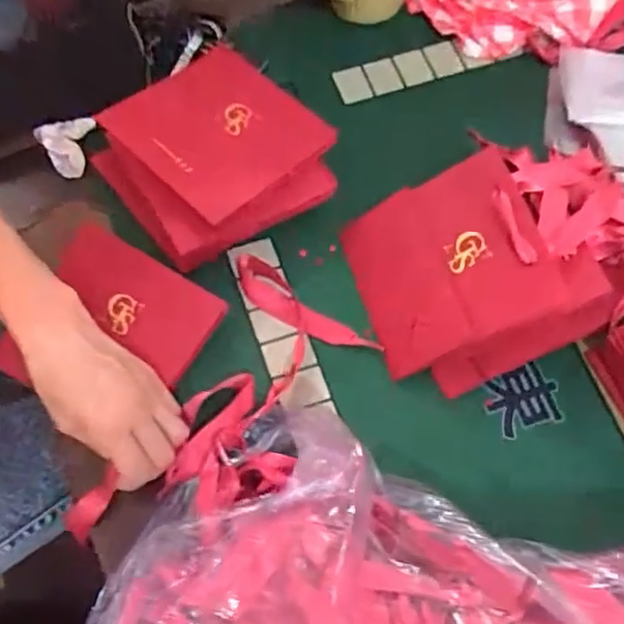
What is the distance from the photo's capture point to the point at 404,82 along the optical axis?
23.90 inches

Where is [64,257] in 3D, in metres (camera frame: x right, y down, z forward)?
(-0.209, -0.043, 0.515)

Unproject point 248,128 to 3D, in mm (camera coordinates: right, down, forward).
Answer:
(-53, -147, 529)

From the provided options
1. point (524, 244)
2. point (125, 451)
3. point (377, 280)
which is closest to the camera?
point (125, 451)

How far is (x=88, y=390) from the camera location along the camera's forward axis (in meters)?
0.397

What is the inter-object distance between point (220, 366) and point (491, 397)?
0.212 metres

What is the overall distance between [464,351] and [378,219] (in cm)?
13.1

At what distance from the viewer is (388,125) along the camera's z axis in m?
0.594

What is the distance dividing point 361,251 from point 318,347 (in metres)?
0.087

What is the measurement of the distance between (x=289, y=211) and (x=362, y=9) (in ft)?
0.887

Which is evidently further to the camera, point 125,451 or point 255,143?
point 255,143

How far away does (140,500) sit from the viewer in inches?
16.85

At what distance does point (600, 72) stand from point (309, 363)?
37.8 centimetres

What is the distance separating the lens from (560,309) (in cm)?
44.3

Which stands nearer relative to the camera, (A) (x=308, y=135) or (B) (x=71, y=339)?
(B) (x=71, y=339)

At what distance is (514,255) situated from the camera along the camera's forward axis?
45.6 centimetres

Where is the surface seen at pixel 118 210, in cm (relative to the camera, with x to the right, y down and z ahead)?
(-17.1, -8.5, 54.5)

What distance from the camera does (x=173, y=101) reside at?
1.729ft

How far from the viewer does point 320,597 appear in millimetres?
314

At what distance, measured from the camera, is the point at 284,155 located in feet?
1.650

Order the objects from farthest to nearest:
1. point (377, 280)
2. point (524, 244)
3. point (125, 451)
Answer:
point (377, 280), point (524, 244), point (125, 451)

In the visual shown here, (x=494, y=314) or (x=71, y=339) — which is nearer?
(x=71, y=339)

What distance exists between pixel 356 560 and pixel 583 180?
1.100 feet
